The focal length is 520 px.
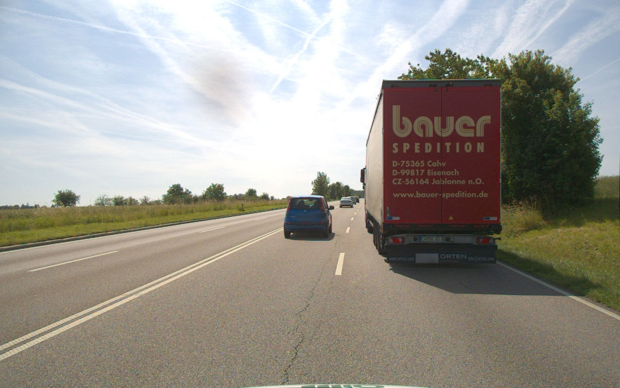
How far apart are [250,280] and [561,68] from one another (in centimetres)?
1858

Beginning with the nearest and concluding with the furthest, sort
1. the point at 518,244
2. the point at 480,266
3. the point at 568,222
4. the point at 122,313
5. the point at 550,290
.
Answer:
the point at 122,313 → the point at 550,290 → the point at 480,266 → the point at 518,244 → the point at 568,222

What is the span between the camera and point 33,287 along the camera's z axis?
29.8 ft

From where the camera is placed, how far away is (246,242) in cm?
1771

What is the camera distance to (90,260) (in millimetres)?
12909

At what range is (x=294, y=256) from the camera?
44.2 ft

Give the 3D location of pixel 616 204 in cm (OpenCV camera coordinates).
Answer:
(1102, 47, 1907)

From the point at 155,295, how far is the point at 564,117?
57.8 feet

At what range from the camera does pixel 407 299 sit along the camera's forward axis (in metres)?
7.89

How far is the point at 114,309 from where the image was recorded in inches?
284

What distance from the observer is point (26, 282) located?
9.54m

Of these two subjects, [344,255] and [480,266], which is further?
[344,255]

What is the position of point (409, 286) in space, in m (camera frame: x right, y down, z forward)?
(1.64, 1.57, 9.02)

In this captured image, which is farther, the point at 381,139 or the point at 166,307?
the point at 381,139

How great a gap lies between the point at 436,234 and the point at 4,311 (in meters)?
9.42

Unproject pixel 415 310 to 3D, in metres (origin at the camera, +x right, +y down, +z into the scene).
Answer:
(1.38, 1.56, 7.15)

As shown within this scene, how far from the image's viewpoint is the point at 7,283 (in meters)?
9.44

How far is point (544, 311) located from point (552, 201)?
48.5 feet

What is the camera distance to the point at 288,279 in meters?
9.74

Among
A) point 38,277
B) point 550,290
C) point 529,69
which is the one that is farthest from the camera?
point 529,69

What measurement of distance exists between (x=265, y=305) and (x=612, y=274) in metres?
6.40

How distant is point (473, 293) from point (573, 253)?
6.25 meters

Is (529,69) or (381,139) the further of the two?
(529,69)
